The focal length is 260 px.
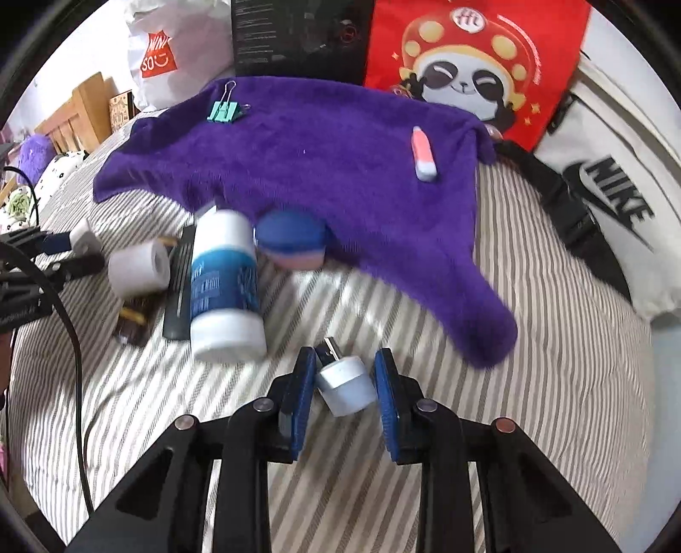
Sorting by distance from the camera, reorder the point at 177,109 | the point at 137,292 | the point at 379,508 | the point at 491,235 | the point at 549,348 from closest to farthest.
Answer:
the point at 379,508 → the point at 137,292 → the point at 549,348 → the point at 491,235 → the point at 177,109

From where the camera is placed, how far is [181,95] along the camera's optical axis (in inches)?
10.69

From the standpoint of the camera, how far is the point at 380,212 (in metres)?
0.171

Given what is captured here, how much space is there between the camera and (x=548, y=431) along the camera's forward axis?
10.9 cm

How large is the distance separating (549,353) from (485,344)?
2.80 inches

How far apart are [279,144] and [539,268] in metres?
0.252

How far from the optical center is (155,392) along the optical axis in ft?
0.353

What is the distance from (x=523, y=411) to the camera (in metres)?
0.116

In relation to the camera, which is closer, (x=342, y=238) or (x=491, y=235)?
(x=342, y=238)

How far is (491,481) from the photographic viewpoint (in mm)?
50

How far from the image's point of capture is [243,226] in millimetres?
129

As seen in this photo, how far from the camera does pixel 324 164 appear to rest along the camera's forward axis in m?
0.196

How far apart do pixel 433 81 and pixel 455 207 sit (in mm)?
196

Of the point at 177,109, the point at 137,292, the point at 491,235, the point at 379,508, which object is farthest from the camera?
the point at 177,109

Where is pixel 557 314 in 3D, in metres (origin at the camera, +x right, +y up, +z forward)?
(0.160, -0.019, 0.151)

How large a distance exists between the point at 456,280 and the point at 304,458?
11.2 centimetres

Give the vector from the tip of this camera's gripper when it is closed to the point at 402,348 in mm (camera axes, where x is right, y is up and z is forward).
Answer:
(28, 5, 3)

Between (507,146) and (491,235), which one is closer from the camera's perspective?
(491,235)

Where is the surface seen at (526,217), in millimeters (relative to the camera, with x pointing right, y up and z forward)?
(172, 69, 201)

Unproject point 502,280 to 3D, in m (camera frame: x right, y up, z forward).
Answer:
(0.110, 0.006, 0.161)

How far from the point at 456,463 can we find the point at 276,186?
0.144 metres

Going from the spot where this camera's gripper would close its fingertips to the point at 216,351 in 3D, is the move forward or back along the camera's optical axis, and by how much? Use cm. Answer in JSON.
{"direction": "back", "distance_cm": 2.9}

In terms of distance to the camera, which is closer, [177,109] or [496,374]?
[496,374]

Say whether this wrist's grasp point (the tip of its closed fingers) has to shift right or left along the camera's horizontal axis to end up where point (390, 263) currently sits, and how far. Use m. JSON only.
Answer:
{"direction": "right", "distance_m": 0.022}

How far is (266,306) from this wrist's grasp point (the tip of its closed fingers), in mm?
53

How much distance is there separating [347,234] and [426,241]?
3.9 centimetres

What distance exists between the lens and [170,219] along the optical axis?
166 mm
